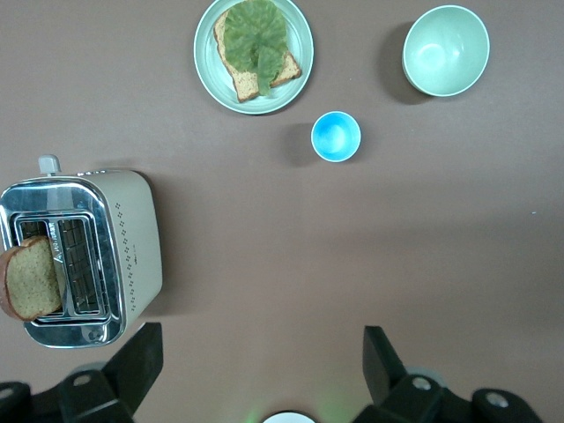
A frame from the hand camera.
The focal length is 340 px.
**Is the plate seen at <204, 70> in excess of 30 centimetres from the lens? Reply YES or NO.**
YES

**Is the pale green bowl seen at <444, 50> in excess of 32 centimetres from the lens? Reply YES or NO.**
YES

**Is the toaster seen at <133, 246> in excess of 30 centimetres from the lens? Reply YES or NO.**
YES

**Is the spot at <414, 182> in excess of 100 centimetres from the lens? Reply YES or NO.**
NO

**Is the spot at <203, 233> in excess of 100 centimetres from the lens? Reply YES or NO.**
NO

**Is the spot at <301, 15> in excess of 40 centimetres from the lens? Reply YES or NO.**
YES

